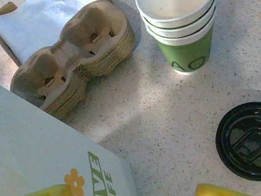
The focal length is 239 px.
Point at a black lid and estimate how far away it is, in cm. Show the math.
Position in the image: (260, 140)
Opposite edges: (260, 102), (260, 180)
Apparent size = 180 − 102 = 78 px
Actual size ≈ 9.0 cm
Depth = focal length × actual size / apparent size = 239 × 9.0 / 78 = 27.6 cm
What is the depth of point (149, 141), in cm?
35.5
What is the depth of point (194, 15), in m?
0.242
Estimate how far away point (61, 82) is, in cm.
39.9
